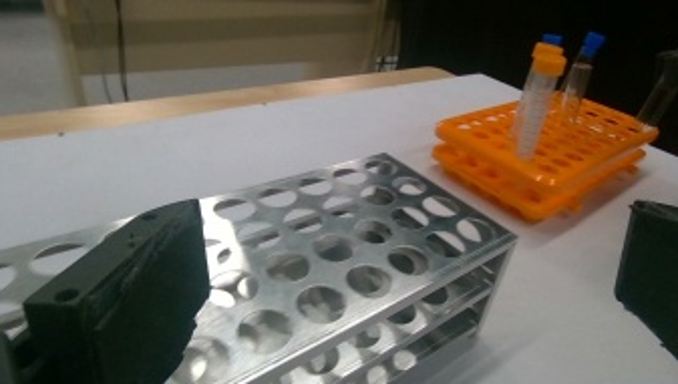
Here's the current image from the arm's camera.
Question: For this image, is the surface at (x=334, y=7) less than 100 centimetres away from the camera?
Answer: No

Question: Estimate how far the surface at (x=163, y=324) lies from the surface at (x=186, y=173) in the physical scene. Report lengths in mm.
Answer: About 310 millimetres

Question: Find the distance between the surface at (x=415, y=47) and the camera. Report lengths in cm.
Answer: About 153.8 centimetres

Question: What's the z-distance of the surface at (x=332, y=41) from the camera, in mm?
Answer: About 1914 millimetres

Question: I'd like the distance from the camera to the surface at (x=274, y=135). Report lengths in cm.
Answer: About 44.6 centimetres

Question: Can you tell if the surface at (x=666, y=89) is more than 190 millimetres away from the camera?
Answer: Yes

